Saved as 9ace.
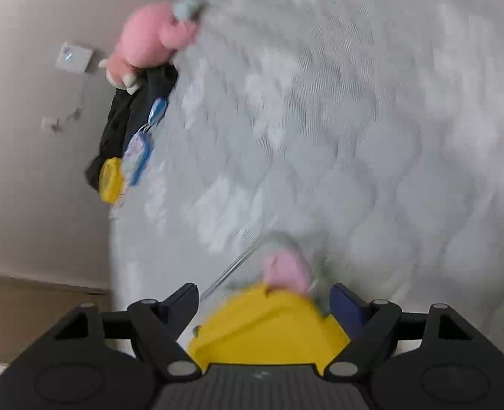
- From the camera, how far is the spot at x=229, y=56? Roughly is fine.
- 21 inches
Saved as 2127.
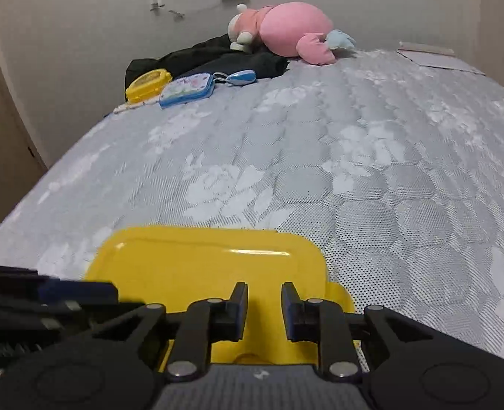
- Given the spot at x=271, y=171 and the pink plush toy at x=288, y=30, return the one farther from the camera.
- the pink plush toy at x=288, y=30
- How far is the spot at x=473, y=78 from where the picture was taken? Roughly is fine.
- 25 inches
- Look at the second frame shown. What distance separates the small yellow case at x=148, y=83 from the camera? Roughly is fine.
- 31 inches
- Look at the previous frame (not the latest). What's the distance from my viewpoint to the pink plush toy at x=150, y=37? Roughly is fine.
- 30 inches
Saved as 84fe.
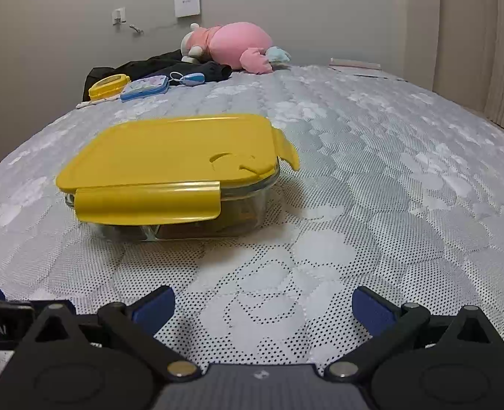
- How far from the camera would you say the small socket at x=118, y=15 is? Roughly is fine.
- 43 inches
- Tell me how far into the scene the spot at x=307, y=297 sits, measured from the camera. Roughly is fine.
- 7 inches
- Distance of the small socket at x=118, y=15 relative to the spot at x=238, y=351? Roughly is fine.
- 65 inches
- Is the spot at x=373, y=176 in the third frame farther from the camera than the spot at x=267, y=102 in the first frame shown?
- nope
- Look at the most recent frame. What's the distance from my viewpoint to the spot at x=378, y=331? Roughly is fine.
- 4 inches
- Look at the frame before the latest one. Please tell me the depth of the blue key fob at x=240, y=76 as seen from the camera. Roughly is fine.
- 27 inches
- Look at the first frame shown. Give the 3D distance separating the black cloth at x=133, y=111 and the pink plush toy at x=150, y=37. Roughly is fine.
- 10 inches
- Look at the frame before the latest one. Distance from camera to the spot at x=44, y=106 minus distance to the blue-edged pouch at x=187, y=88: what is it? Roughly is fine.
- 33 inches
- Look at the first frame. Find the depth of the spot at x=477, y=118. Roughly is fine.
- 7 inches
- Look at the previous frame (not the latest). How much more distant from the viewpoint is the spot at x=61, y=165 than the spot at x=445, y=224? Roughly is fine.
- 13 inches
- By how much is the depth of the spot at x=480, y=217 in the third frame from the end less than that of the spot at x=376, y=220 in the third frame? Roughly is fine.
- 3 inches
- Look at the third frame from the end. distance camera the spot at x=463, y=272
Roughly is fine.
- 6 inches
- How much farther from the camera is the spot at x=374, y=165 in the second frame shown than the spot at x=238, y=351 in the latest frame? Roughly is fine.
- 8 inches
